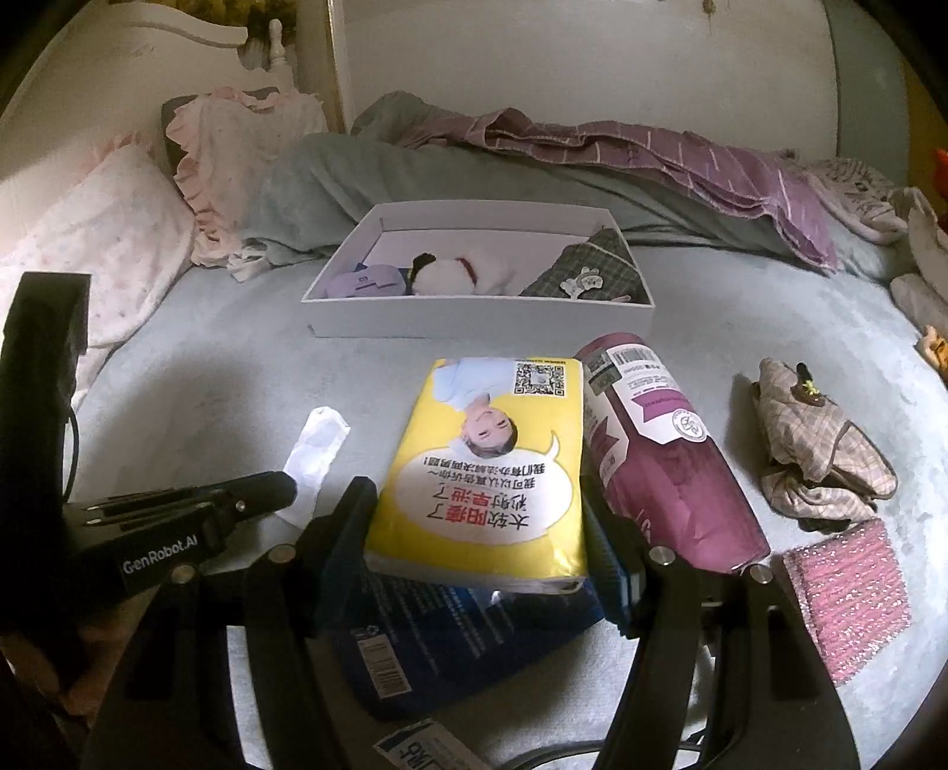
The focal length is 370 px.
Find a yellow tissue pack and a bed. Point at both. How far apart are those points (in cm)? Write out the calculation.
Yellow tissue pack: pixel (492, 468), depth ≈ 11.4 cm
Bed: pixel (208, 379), depth ≈ 26.1 cm
Offset across the image ≈ 24.0 cm
Depth offset = 26.1 - 11.4 = 14.7 cm
Straight-line distance = sqrt(offset across the image^2 + depth offset^2) = sqrt(24.0^2 + 14.7^2) = 28.1 cm
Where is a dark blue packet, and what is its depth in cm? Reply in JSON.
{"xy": [450, 639], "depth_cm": 12.0}
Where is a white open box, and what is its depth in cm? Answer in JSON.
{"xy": [474, 323], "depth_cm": 25.6}
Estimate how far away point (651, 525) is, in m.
0.114
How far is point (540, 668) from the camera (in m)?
0.109
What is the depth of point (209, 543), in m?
0.090
